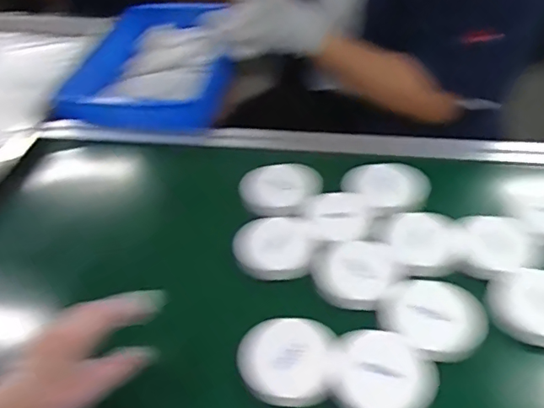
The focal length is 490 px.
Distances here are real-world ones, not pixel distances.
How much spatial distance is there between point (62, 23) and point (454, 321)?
39.28 inches

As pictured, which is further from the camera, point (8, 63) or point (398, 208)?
point (8, 63)

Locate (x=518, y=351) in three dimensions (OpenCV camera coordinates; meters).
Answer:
(0.232, 0.139, 0.470)

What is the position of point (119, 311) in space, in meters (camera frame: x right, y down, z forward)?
(-0.132, 0.093, 0.423)

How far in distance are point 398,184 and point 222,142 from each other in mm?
262

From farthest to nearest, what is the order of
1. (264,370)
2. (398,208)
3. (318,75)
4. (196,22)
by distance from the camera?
1. (196,22)
2. (318,75)
3. (398,208)
4. (264,370)

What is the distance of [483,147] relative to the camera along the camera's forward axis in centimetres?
69.5

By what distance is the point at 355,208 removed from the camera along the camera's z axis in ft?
1.913

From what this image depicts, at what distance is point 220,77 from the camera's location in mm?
792

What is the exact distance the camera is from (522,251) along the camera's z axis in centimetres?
52.1

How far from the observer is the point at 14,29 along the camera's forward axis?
108.4 centimetres

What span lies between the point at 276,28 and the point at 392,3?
17.3 cm

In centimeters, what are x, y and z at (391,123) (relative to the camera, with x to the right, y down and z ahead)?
(21.7, -14.6, 90.1)

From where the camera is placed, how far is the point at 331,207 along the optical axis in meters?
0.582

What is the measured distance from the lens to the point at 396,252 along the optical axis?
0.533m

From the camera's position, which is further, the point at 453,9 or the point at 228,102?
the point at 228,102

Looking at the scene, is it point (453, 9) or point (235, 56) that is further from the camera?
point (235, 56)

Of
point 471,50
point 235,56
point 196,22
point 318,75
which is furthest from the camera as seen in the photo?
point 196,22

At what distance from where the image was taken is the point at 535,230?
1.776 feet

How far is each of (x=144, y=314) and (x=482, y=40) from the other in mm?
540

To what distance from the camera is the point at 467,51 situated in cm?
66.0

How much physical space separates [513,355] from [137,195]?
51.9 centimetres

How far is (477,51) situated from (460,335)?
0.402 metres
